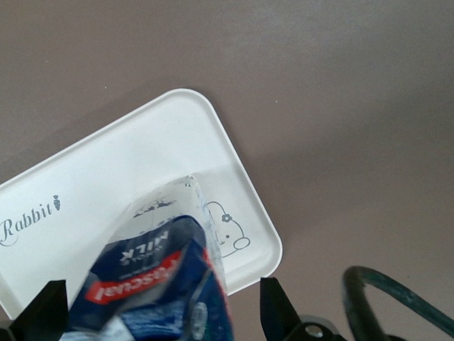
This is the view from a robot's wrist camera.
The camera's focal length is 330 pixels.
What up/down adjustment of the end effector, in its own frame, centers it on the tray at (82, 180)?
The gripper should go 0.9 inches up.
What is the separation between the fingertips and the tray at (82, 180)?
About 8.0 inches from the tray at (82, 180).
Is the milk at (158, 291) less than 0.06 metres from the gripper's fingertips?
Yes.
